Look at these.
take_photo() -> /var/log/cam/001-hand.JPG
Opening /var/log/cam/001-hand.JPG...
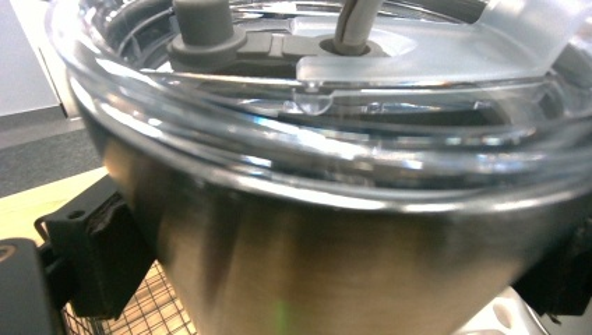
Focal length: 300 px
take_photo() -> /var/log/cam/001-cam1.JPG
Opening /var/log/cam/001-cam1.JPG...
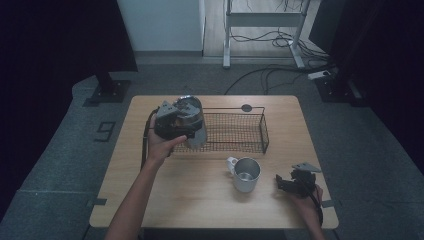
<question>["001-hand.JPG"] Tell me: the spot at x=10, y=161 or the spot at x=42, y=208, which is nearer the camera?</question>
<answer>the spot at x=42, y=208</answer>
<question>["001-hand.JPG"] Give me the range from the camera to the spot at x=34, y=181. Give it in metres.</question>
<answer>approximately 1.19 m</answer>
